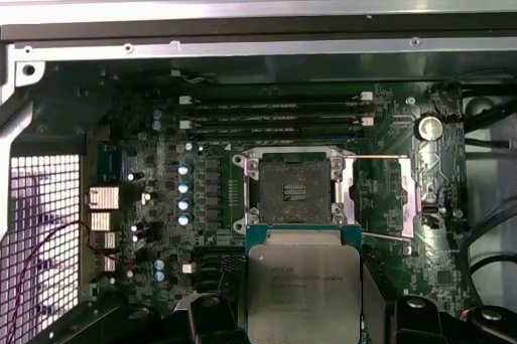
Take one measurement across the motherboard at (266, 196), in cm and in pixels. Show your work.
True size ≈ 30.1 cm
Edges: (89, 196), (466, 197)
Apparent size = √((466 − 89)² + (197 − 196)²) = 377 px
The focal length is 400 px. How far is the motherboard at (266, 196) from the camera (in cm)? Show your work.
Depth = focal length × true size ÷ apparent size = 400 × 30.1 ÷ 377 = 31.9 cm
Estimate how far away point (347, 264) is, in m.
0.153
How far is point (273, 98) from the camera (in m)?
0.337
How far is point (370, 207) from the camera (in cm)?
33.1
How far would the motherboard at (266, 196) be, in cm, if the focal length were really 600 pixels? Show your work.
Depth = focal length × true size ÷ apparent size = 600 × 30.1 ÷ 377 = 47.9 cm
